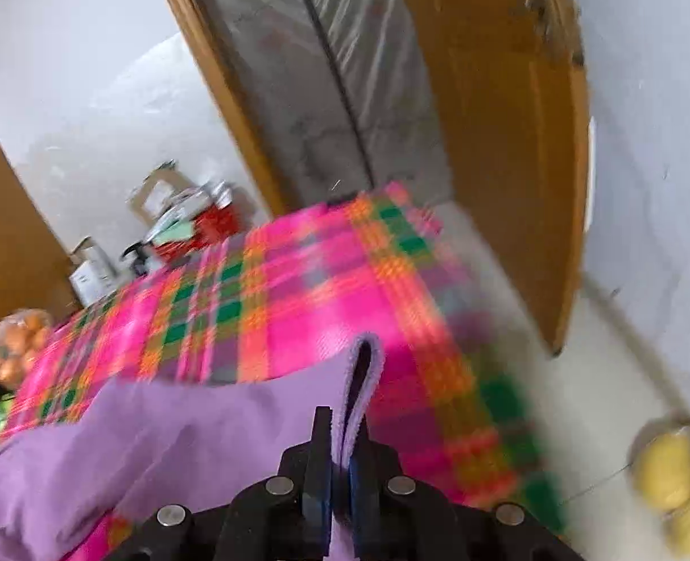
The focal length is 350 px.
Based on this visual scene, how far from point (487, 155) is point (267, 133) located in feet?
3.21

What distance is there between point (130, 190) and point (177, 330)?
3.940 ft

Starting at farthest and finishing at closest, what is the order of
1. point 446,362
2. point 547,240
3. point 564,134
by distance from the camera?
point 547,240, point 564,134, point 446,362

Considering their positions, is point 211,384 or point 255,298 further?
point 255,298

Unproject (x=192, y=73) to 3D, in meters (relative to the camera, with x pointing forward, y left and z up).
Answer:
(1.052, 0.553, 0.792)

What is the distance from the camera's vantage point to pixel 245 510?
0.207ft

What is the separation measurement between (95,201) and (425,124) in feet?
5.01

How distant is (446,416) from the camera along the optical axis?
204 mm

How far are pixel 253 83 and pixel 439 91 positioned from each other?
799mm

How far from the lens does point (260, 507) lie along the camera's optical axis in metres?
0.07

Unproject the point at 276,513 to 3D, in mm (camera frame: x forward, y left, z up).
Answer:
(66, 16, -53)

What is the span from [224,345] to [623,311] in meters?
1.12

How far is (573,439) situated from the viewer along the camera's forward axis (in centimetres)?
71.4

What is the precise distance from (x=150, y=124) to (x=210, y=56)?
1.201 ft

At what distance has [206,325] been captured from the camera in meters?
0.36

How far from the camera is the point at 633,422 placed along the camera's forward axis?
65.9cm

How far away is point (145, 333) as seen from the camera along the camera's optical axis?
40.0 centimetres

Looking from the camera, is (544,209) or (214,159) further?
(214,159)

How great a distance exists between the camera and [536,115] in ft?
2.06

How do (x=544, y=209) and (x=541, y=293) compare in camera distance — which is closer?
(x=544, y=209)

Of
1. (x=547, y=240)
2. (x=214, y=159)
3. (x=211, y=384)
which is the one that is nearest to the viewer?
(x=211, y=384)

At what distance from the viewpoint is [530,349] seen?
973 millimetres

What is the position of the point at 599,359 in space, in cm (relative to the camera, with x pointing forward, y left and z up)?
(84.2, -78.0, -21.4)
